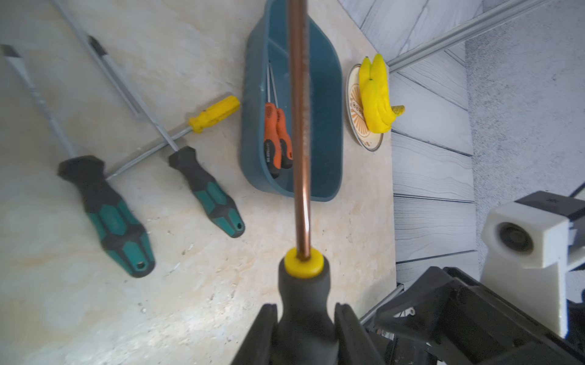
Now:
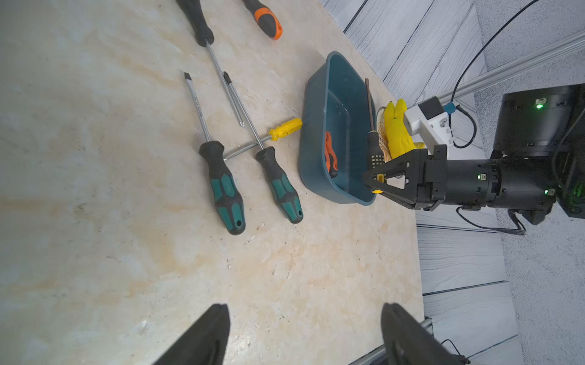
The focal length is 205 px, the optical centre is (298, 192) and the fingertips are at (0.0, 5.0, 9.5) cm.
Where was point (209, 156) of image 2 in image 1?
[78, 180]
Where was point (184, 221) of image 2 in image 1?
[55, 275]
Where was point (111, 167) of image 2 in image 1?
out of view
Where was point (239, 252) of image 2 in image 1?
[158, 288]
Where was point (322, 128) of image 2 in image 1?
[259, 112]
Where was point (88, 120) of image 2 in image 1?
out of view
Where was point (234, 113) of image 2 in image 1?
[123, 101]
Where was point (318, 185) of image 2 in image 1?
[264, 185]
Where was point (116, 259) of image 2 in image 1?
out of view
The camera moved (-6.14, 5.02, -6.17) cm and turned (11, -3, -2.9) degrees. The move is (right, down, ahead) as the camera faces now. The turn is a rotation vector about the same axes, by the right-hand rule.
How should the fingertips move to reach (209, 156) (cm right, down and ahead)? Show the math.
In image 1: (78, 180)
Lens distortion: small
Corrected for the turn = (78, 180) rotated by (-11, 3, 2.9) degrees = (99, 209)
Disparity in x = 99 - 209 = -110 px
Pixels from centre = 99 - 298 = -199 px
Depth = (focal length * move right - pixels from centre * move ahead) / disparity = (205 * (-6.14) - (-199) * (-6.17)) / (-110) = (-1258.7 - 1227.83) / (-110) = -2486.53 / (-110) = 22.6 cm
Right of the camera ≈ -9.8 cm
Down from the camera ≈ -3.7 cm
Offset = (right, down, depth) - fingertips = (-9.8, -3.7, 22.6) - (0.0, 5.0, 9.5) = (-9.8, -8.7, 13.1) cm
Between the fingers? no
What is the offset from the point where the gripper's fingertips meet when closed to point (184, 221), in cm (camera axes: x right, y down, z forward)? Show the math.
In image 1: (55, 275)
Lens distortion: small
Corrected for the turn = (55, 275) rotated by (-11, 3, 2.9) degrees = (54, 305)
Disparity in x = 54 - 184 = -130 px
Pixels from centre = 54 - 298 = -244 px
Depth = (focal length * move right - pixels from centre * move ahead) / disparity = (205 * (-6.14) - (-244) * (-6.17)) / (-130) = (-1258.7 - 1505.48) / (-130) = -2764.18 / (-130) = 21.3 cm
Right of the camera ≈ -11.9 cm
Down from the camera ≈ 2.8 cm
Offset = (right, down, depth) - fingertips = (-11.9, 2.8, 21.3) - (0.0, 5.0, 9.5) = (-11.9, -2.2, 11.8) cm
Between the fingers? no
